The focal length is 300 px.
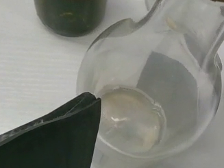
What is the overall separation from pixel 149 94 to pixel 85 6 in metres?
0.178

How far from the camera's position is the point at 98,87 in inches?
5.54

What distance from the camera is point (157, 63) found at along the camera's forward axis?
0.379 ft

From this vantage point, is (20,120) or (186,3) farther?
(20,120)

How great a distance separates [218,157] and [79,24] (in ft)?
0.655

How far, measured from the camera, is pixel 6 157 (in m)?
0.075

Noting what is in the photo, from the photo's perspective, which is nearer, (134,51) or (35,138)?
(35,138)

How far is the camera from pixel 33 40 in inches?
12.88

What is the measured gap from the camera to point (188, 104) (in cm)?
12.4

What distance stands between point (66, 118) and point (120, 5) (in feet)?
0.890

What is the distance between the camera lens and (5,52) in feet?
1.048

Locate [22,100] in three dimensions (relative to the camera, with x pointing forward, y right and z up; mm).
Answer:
(303, -83, -15)

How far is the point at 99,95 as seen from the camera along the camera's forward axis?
14.0 cm

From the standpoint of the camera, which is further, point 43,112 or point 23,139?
point 43,112

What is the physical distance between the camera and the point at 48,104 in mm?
305

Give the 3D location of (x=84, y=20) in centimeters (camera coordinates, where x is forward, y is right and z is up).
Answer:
(30.6, -2.6, 6.4)

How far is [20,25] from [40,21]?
1.9 centimetres
